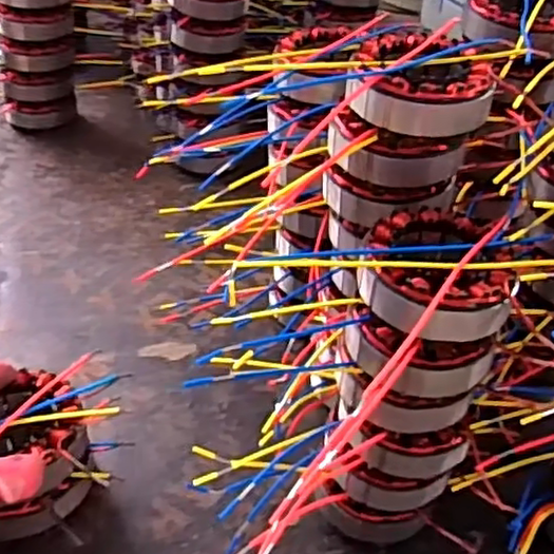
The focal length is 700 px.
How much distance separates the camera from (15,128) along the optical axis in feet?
2.892

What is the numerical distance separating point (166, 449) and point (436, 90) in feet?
1.098

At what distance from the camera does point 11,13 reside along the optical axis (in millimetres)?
789

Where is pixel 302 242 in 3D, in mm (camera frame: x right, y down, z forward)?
(22, -30, 559)

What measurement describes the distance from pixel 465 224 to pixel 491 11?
0.605 feet

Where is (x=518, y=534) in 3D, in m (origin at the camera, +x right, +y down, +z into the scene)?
(0.144, 0.150, 0.427)

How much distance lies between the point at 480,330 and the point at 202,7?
0.494 m

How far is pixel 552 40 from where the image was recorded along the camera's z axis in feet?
1.574

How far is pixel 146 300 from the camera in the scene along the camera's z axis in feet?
2.222

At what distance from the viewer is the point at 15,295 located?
2.190 ft

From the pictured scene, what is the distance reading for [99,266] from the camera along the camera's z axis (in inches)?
27.61

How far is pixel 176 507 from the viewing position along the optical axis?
0.519 m

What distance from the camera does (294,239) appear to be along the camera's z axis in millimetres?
568

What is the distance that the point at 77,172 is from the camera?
0.825 metres

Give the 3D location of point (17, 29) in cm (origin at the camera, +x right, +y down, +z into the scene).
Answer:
(-29.8, -28.9, 79.6)
